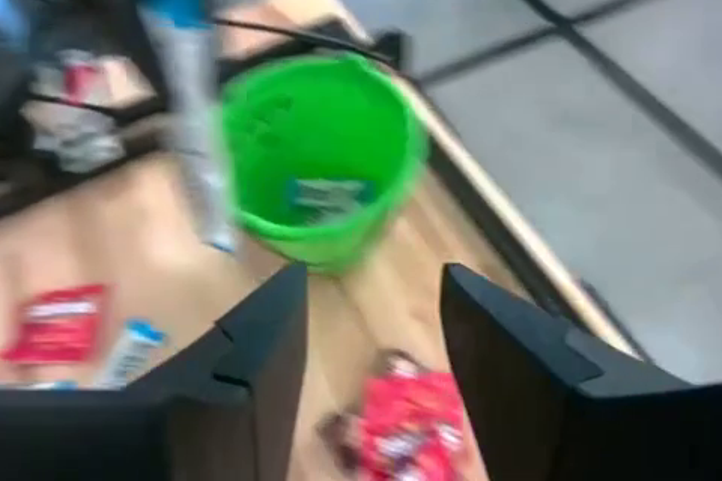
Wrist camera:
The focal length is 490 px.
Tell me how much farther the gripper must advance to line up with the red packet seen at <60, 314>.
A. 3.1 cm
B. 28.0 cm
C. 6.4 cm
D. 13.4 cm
B
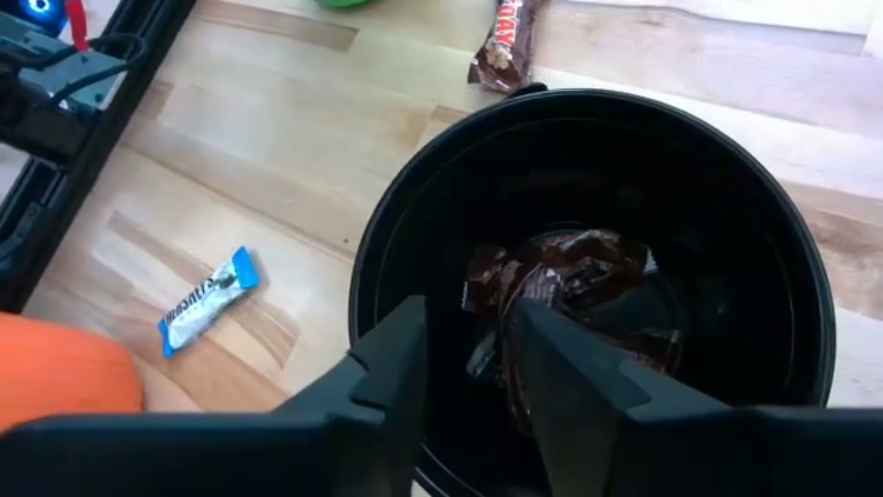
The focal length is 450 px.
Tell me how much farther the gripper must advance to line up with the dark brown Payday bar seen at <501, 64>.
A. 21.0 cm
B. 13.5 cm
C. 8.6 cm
A
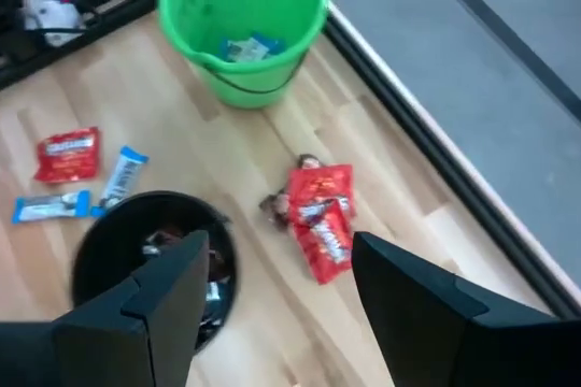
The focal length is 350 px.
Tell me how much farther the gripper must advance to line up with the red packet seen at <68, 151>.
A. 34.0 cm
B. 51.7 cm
A
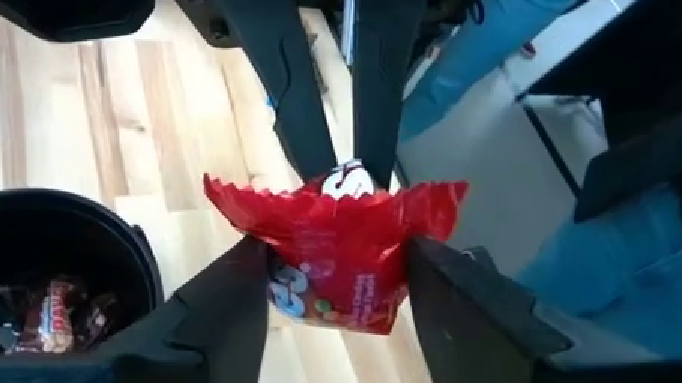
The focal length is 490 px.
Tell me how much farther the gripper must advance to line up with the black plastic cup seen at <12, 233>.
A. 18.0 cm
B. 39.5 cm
A
